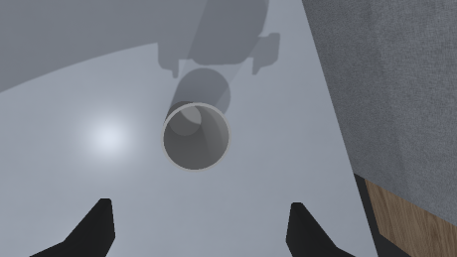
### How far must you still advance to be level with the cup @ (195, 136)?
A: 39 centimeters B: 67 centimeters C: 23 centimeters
C

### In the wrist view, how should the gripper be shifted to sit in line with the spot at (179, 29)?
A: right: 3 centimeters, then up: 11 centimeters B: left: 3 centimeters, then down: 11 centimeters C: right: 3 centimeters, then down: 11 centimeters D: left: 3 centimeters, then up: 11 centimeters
D

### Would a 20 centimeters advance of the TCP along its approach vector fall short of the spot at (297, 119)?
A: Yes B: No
A

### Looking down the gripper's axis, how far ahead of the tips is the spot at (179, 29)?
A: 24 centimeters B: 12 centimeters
A

